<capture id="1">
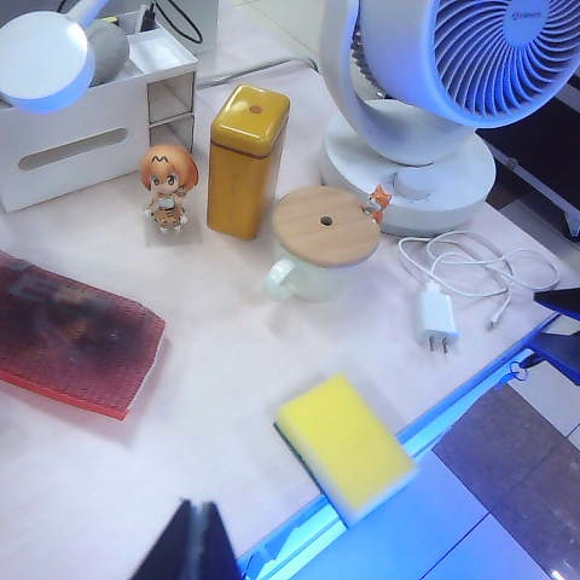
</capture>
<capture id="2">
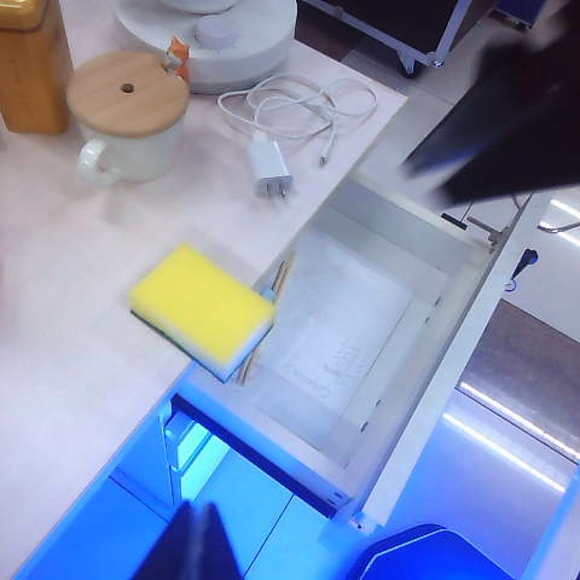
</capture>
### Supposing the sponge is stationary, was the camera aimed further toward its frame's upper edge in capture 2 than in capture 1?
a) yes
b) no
b

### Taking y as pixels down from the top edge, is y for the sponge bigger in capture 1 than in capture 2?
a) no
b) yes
b

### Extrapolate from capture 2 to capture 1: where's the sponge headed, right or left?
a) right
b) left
a

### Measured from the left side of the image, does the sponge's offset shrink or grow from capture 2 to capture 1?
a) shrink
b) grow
b

